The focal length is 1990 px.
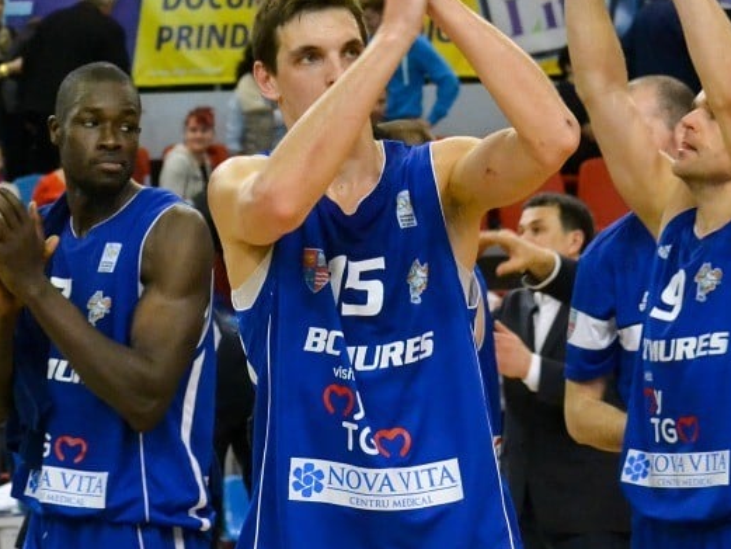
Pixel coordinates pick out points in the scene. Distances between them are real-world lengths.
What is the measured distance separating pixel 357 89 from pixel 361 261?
466 mm

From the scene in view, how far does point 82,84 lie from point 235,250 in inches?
53.2

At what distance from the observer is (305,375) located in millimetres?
4003

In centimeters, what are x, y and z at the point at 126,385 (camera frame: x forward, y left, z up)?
(497, 59, -27)

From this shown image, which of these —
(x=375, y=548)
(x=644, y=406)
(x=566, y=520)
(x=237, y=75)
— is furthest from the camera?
(x=237, y=75)

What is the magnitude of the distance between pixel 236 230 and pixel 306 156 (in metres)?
0.34

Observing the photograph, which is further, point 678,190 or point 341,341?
point 678,190

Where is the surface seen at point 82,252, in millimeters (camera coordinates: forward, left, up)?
(5270, 746, 59)

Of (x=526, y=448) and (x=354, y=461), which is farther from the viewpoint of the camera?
(x=526, y=448)

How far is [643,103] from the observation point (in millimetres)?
5599

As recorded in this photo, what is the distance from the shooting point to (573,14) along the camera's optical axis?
5183 mm

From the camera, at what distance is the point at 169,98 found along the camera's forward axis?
1535cm

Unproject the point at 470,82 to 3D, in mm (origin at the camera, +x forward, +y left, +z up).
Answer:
(15834, -839, 1532)

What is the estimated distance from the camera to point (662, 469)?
4.94m

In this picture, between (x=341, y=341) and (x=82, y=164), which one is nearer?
(x=341, y=341)

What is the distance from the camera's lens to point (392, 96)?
13725 mm

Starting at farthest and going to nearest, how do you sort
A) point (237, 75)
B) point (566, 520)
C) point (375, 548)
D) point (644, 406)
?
point (237, 75), point (566, 520), point (644, 406), point (375, 548)

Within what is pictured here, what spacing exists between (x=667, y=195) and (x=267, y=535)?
6.01 feet

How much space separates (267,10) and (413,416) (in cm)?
88

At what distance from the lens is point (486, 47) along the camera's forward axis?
375 cm

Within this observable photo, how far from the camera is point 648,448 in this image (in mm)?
4997

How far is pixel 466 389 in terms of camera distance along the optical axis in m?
3.97

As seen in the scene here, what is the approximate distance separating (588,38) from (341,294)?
154 centimetres
